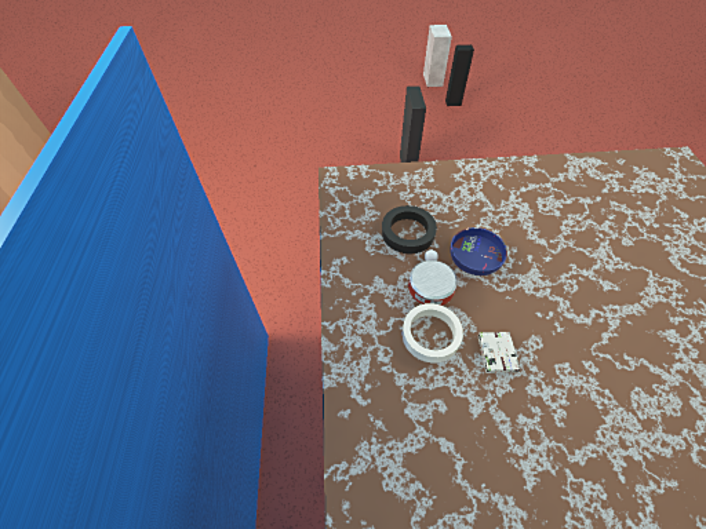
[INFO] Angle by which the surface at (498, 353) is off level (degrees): 0 deg
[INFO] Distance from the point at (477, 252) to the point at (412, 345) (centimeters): 25 cm
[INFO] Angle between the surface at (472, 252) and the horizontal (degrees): 0 deg
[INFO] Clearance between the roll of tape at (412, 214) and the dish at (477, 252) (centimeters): 3 cm
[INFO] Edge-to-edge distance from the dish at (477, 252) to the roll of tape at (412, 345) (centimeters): 10 cm
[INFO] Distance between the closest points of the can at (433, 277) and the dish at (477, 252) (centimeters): 3 cm
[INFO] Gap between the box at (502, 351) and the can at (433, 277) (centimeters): 8 cm
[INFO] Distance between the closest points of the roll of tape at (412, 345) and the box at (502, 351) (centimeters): 3 cm
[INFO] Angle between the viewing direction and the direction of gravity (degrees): 36 deg
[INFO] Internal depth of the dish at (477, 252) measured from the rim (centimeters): 2 cm
